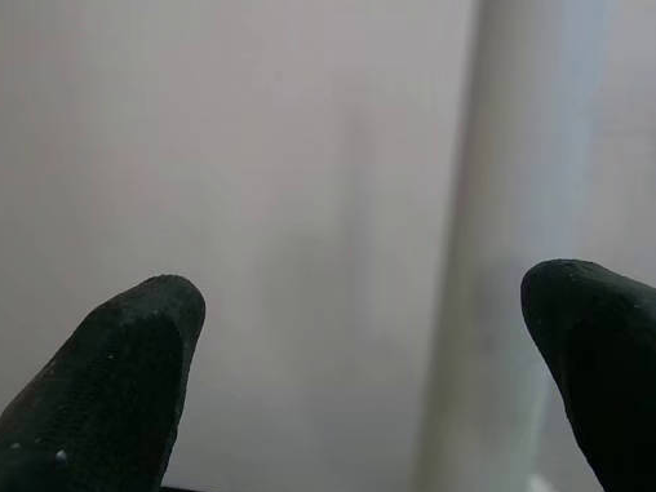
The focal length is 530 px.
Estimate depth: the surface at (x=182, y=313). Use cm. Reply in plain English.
Along the camera's viewing axis, the surface at (x=182, y=313) is 8.8 centimetres out.

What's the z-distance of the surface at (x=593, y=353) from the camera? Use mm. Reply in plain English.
The distance from the camera to the surface at (x=593, y=353) is 77 millimetres.

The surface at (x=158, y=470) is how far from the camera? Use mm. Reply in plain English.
Seen from the camera, the surface at (x=158, y=470) lies at a depth of 73 millimetres.

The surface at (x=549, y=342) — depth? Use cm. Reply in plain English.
Measured from the camera, the surface at (x=549, y=342) is 8.7 centimetres away.

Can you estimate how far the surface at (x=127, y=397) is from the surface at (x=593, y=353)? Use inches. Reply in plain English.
The straight-line distance between the surface at (x=593, y=353) and the surface at (x=127, y=397) is 2.6 inches.

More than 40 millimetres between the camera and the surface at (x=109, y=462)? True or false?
True.

